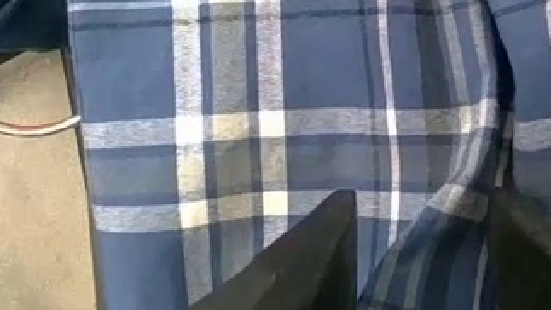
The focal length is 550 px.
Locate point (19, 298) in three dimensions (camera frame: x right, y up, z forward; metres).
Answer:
(-0.517, -0.295, 1.277)

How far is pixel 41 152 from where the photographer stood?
1200 millimetres

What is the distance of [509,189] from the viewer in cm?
10.1

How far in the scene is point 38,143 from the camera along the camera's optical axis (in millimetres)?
1199

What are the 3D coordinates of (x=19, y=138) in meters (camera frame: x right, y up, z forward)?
(-0.499, 0.035, 1.213)

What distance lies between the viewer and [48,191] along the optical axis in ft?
3.970

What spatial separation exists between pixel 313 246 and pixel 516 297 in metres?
0.039

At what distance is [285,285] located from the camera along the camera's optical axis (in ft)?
0.219

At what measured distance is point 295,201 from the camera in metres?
0.125

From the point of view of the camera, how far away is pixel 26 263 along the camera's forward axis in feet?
4.127

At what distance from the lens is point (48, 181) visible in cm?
120.6

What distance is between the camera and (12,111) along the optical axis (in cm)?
119.9

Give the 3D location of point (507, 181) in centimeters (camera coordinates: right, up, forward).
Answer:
(4.7, -0.6, 10.7)
